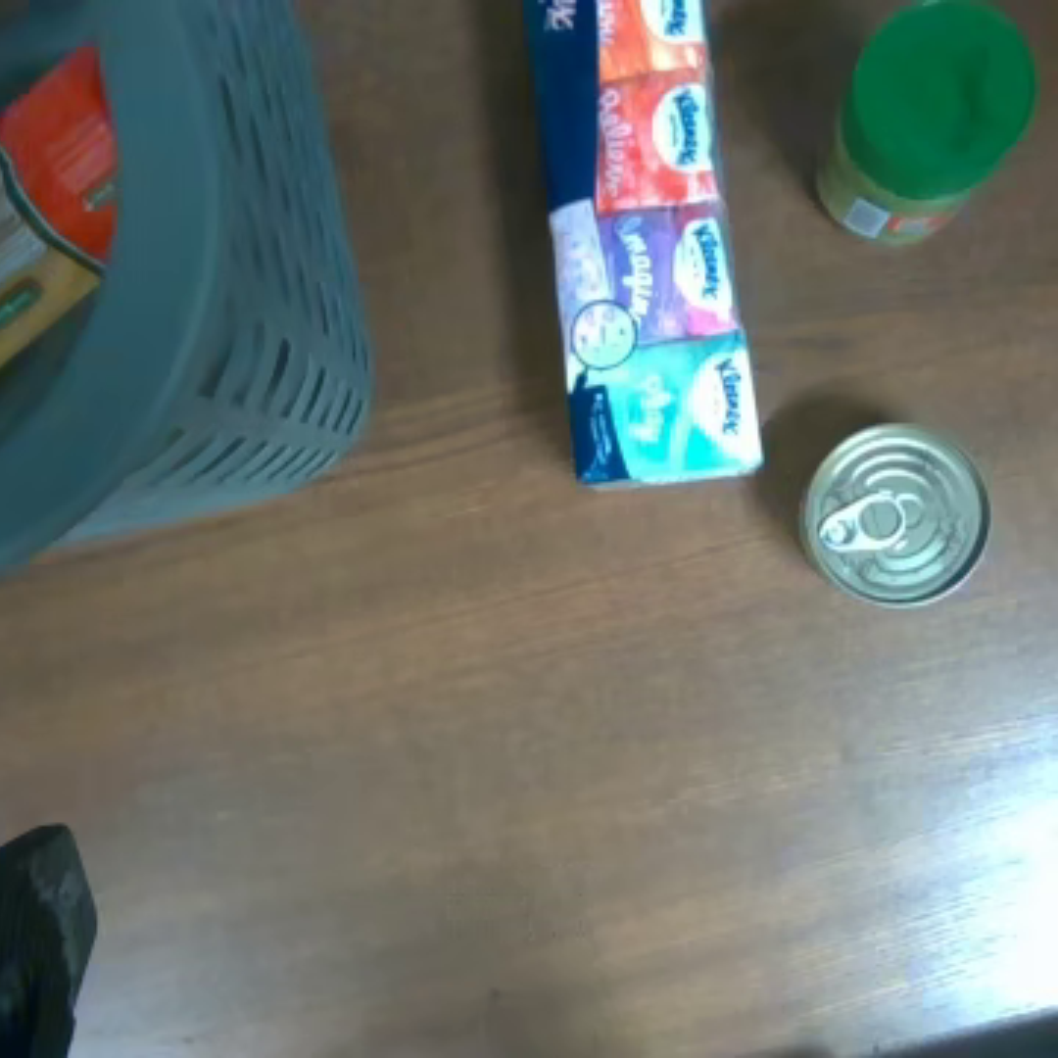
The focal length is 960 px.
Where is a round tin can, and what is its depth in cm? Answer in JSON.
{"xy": [897, 512], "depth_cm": 39.5}
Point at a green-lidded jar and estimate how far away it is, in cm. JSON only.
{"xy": [941, 92], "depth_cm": 34.6}
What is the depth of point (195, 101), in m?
0.161
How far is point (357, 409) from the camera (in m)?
0.399
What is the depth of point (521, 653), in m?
0.436
